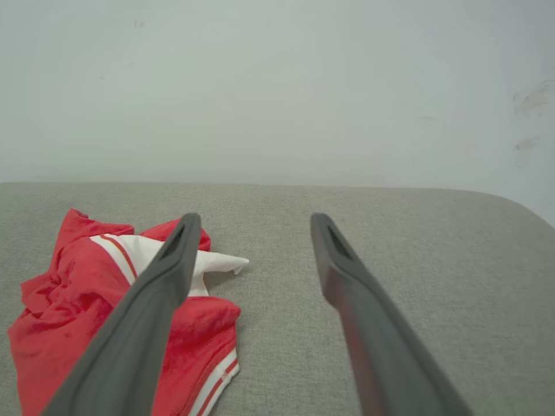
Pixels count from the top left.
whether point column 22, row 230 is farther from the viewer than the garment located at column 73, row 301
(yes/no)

Yes

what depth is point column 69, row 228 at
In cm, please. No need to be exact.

Depth: 32 cm.

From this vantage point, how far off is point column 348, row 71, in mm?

528 mm.

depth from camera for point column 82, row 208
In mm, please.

The camera is 397 mm from point column 82, row 208.

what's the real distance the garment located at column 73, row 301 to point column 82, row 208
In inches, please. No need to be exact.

Straight line: 11 in.

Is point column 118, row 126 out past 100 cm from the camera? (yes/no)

No

